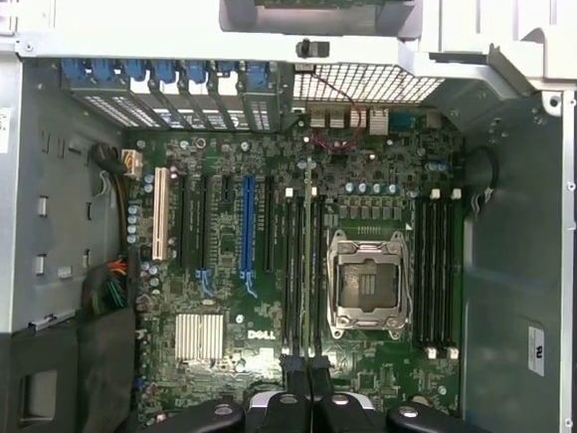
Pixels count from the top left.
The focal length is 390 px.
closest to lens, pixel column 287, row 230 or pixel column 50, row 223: pixel column 50, row 223
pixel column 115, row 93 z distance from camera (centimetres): 27.5
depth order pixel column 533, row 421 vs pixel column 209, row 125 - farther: pixel column 209, row 125
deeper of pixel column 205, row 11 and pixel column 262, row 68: pixel column 205, row 11
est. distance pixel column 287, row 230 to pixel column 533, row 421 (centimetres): 23.7
